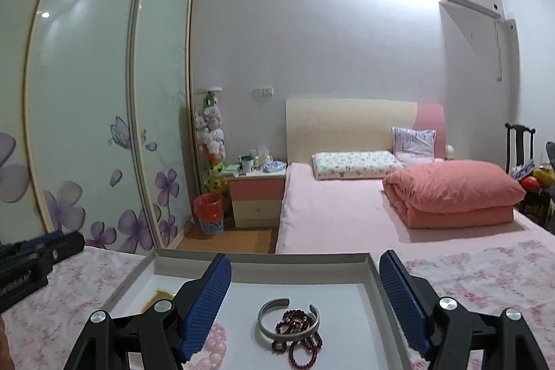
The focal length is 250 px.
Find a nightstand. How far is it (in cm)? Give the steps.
Position in the image: (256, 192)
Edges: (256, 170), (256, 227)
Size in pixels = 227 − 170 = 57 px
True size ≈ 46.3 cm
Distance = focal length × true size / size in pixels = 250 × 46.3 / 57 = 203.1 cm
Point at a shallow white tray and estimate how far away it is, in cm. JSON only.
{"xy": [362, 363], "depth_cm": 19.1}
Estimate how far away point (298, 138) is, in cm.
203.7
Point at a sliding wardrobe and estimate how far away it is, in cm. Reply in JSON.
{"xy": [125, 91], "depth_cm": 109.2}
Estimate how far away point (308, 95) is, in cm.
199.1
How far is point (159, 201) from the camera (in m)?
1.521
